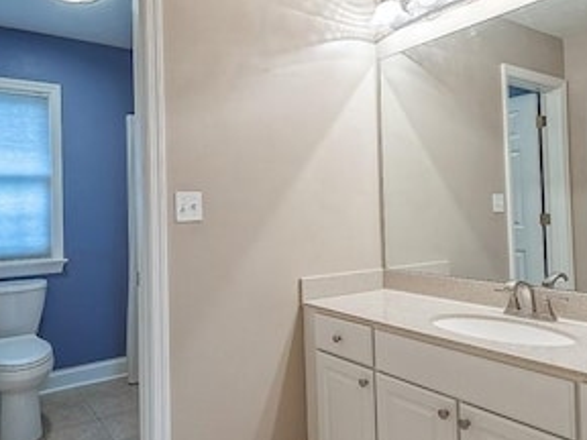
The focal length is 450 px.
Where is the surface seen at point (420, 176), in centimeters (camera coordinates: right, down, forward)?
(54, -21, 226)

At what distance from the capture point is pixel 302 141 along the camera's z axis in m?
1.98

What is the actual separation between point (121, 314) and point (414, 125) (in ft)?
7.31

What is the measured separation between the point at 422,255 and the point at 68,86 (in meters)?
2.35

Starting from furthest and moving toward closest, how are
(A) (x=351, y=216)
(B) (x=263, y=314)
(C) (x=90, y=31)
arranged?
(C) (x=90, y=31)
(A) (x=351, y=216)
(B) (x=263, y=314)

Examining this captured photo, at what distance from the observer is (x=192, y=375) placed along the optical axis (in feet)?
5.37

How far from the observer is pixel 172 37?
1.55m

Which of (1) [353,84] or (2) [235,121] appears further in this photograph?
(1) [353,84]

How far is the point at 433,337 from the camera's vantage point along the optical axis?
5.07ft

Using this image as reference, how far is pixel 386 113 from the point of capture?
230cm

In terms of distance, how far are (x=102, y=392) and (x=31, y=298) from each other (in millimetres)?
803

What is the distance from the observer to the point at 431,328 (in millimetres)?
1628

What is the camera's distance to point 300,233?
1.97 metres

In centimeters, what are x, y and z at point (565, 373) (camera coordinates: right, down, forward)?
(63, 37, 130)

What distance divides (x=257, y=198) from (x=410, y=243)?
2.65 ft

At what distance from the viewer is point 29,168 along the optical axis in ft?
8.60

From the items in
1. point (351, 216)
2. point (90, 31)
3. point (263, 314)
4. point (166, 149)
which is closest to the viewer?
point (166, 149)

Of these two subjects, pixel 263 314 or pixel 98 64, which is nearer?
pixel 263 314

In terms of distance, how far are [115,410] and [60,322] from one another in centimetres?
68

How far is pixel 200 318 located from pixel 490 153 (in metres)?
1.36

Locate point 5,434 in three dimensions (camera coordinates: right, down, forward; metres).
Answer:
(-1.41, 1.05, 1.99)

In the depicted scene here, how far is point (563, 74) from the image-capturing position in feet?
6.06

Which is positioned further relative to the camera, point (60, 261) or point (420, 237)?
point (60, 261)
